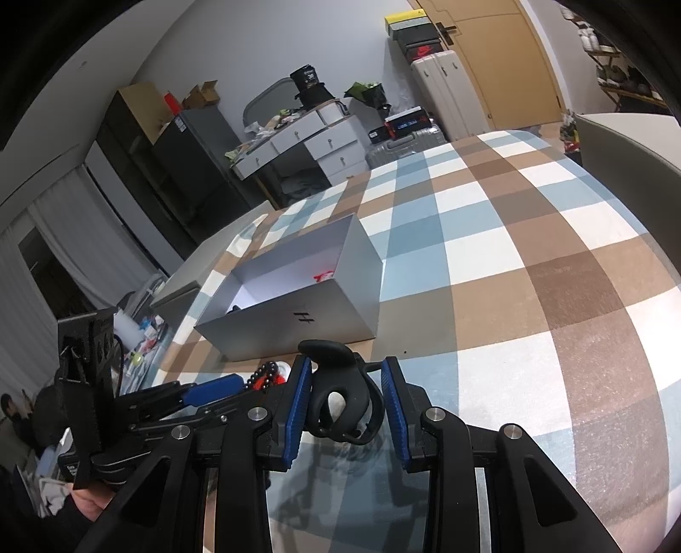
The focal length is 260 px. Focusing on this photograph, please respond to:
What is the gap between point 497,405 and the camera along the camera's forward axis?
117 mm

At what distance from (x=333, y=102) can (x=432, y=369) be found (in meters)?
1.80

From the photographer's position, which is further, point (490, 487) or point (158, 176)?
point (158, 176)

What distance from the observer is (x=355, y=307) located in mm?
181

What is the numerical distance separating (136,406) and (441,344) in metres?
0.24

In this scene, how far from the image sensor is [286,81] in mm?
1496

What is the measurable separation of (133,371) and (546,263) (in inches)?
47.59

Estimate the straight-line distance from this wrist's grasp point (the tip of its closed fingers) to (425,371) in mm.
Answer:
58

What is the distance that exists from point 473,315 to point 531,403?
0.08 m

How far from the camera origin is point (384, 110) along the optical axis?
1527mm

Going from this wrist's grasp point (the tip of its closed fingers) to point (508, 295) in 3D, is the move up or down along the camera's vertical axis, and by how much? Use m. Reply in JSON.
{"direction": "up", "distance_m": 0.037}

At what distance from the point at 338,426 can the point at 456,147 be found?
529mm

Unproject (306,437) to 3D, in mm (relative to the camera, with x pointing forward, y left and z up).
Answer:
(163, 29, -99)

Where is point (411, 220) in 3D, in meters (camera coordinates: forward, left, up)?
(0.303, -0.077, 0.090)

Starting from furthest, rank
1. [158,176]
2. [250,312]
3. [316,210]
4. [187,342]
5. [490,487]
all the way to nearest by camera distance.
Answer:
[158,176] → [316,210] → [187,342] → [250,312] → [490,487]

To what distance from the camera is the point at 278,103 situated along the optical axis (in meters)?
1.63

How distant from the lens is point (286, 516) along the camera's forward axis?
12.0 centimetres

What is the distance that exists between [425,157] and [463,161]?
0.12 m

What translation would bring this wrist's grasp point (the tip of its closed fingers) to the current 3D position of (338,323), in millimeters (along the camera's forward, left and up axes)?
(65, 8, 16)

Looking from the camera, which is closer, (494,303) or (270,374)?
(494,303)

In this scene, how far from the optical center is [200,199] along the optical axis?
1.93 meters

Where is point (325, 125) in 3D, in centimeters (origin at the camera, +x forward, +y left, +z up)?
(142.8, 14.2, 109.0)

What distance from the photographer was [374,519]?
102 millimetres

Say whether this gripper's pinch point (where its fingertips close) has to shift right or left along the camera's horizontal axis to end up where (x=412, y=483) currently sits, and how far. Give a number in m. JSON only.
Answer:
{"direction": "right", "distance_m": 0.033}

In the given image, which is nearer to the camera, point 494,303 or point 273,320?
point 494,303

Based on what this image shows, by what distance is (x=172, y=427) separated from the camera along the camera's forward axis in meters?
0.13

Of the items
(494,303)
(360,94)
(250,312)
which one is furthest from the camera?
(360,94)
